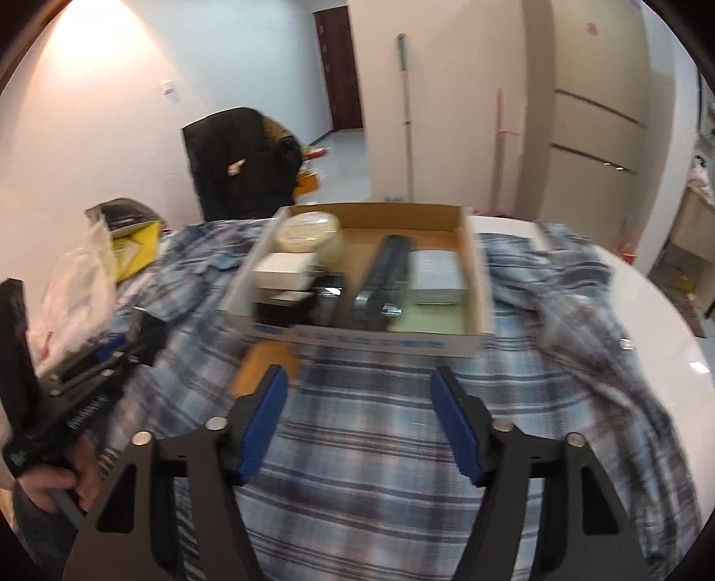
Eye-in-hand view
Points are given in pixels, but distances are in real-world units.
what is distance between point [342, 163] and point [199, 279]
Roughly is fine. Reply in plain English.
Roughly 108 inches.
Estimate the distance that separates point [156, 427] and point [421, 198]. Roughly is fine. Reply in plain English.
approx 70 inches
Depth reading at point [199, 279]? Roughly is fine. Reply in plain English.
Around 13 inches.
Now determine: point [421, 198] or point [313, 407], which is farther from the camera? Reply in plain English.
Farther: point [421, 198]
